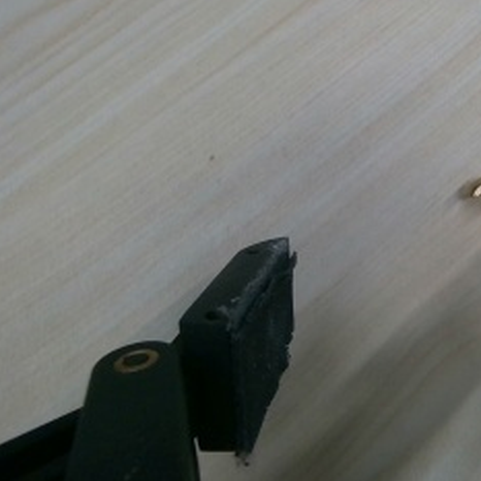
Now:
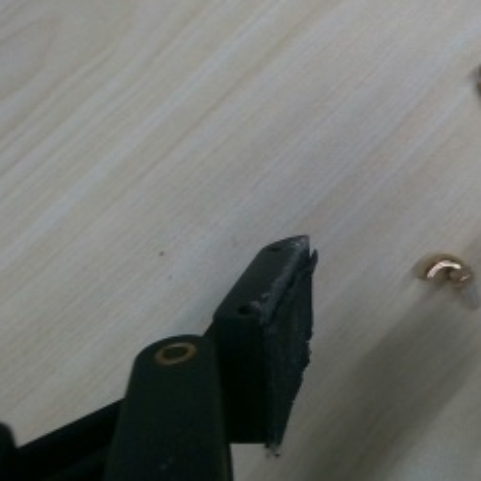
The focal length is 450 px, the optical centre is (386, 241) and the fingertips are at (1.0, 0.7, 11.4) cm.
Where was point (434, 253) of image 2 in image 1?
[480, 176]
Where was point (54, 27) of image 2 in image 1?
out of view
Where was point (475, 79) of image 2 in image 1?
out of view
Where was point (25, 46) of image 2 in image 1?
out of view
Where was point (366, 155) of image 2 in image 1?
[414, 87]
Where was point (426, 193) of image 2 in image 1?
[472, 124]
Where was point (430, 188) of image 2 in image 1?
[476, 121]
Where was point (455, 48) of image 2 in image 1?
out of view
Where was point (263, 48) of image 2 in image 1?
out of view
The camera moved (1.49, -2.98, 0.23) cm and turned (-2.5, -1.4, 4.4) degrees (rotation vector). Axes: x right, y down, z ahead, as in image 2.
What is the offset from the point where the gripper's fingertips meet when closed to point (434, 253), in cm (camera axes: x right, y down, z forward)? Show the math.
In image 1: (480, 176)
Lens distortion: small
Corrected for the turn = (480, 176) rotated by (2.5, 1.4, -4.4) degrees = (486, 148)
Parallax in y = 148 - 253 = -105 px
Pixels from centre = 148 - 241 = -93 px
Depth = (focal length × move down - pixels from centre × move ahead) / parallax = (450 × (-2.98) - (-93) × 0.23) / (-105) = (-1341 - (-21.39)) / (-105) = -1319.61 / (-105) = 12.6 cm
Right of the camera = (x - centre x) × depth / focal length = (434 - 386) × 12.6 / 450 = 1.3 cm
Down from the camera = (y - centre y) × depth / focal length = (253 - 241) × 12.6 / 450 = 0.3 cm
From the fingertips = (right, down, depth) - fingertips = (1.3, 0.3, 12.6) - (1.0, 0.7, 11.4) = (0.3, -0.4, 1.2) cm
Between the fingers? maybe
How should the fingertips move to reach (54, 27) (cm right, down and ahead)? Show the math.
In image 1: out of view, so can't triangulate
Depth ≈ 14.3 cm
Right of the camera ≈ -10.7 cm
Down from the camera ≈ -6.9 cm
From the fingertips = (right, down, depth) - fingertips = (-10.7, -6.9, 14.3) - (1.0, 0.7, 11.4) = (-11.7, -7.6, 2.9) cm
Between the fingers? no
